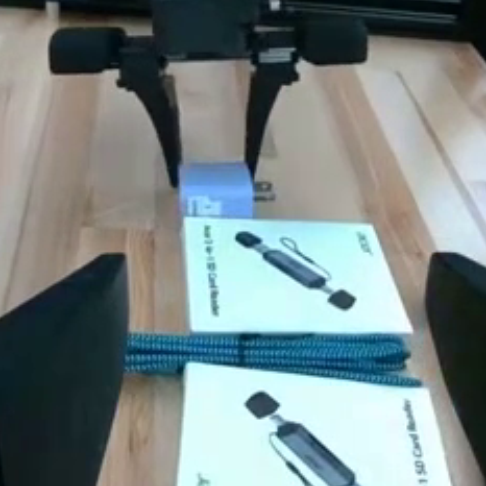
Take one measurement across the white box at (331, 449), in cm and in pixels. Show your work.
Physical size ≈ 11.6 cm
Endpoints: (180, 449), (443, 449)
Size in pixels = 443 − 180 = 263 px
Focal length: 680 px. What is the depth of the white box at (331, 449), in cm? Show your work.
Depth = focal length × physical size ÷ size in pixels = 680 × 11.6 ÷ 263 = 30.0 cm
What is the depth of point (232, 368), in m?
0.317
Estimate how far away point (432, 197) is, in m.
0.470
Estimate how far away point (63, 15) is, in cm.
62.0
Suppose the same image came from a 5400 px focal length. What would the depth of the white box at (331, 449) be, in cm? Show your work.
Depth = focal length × physical size ÷ size in pixels = 5400 × 11.6 ÷ 263 = 238.2 cm
